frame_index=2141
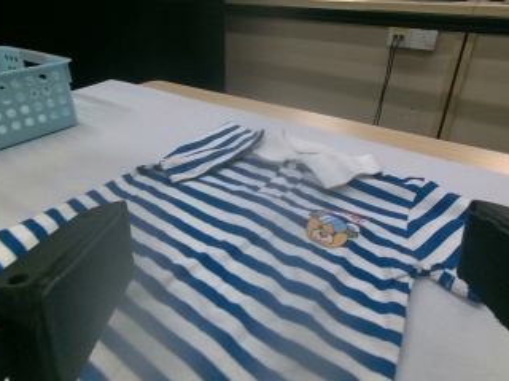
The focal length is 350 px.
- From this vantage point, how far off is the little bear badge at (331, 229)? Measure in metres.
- roughly 0.262 m
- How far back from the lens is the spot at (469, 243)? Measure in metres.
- roughly 0.087 m
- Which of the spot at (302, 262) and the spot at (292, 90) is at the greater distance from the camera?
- the spot at (292, 90)
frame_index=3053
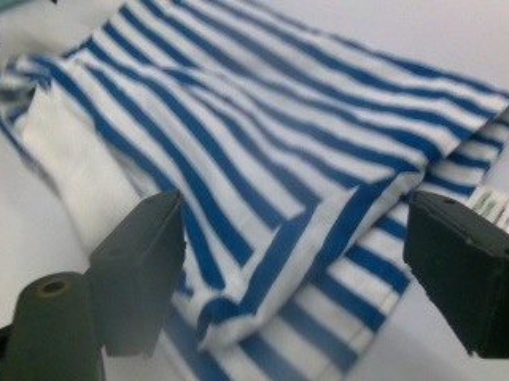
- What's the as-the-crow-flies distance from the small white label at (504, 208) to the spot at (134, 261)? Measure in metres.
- roughly 0.153 m
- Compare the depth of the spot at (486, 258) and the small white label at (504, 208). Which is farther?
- the small white label at (504, 208)
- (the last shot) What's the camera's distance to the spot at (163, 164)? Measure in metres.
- roughly 0.162 m
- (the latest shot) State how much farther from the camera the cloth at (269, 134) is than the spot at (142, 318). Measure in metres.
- roughly 0.128 m
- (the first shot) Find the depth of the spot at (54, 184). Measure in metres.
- roughly 0.336 m
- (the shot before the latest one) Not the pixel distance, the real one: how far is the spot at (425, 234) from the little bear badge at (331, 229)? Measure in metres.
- roughly 0.070 m
